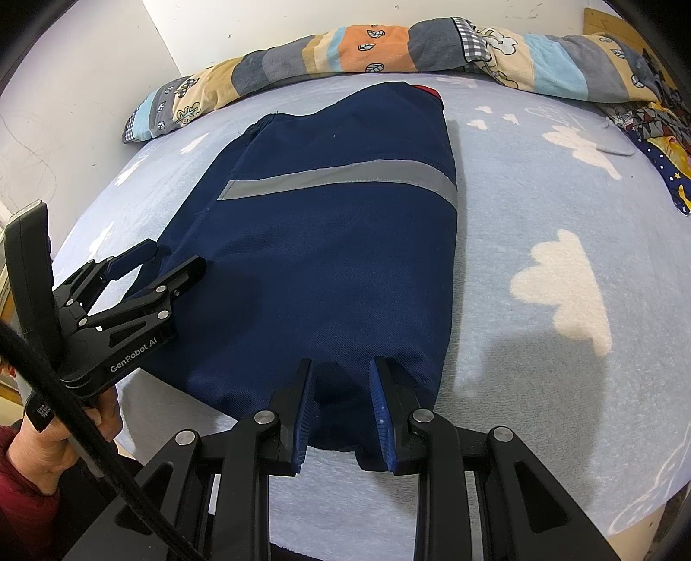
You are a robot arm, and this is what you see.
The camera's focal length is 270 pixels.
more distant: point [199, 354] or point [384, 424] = point [199, 354]
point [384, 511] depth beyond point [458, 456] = 4.8 centimeters
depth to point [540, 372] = 11.6 centimeters
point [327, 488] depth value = 11.7 centimeters
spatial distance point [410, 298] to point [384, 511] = 11.4 centimeters
